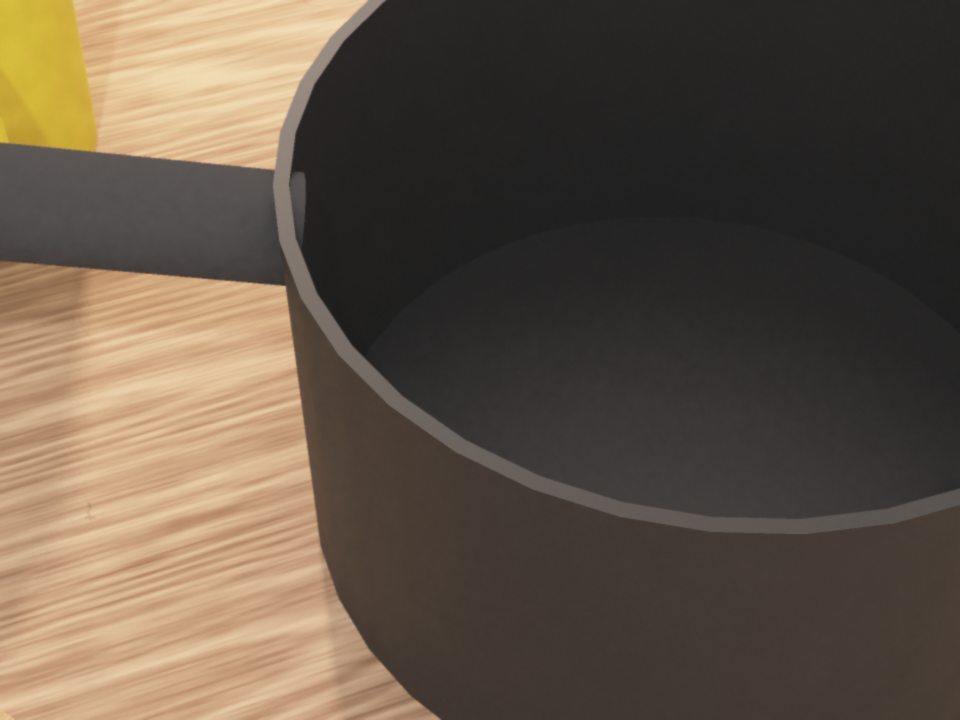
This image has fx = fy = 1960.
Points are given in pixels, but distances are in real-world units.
How much is the distance from pixel (384, 235) to pixel (301, 289)? A rough figure will do. About 4 inches.
How far is pixel (293, 586) from pixel (851, 289)? A rough figure will do. Estimated: 6 inches.
dist pixel (958, 22) to pixel (183, 674)? A rough figure will do. Just about 8 inches.
Tell me if pixel (183, 674) is nearer to the camera than 30 inches. Yes.
Pixel (851, 289) — depth? A rough figure will do. 19 inches from the camera.
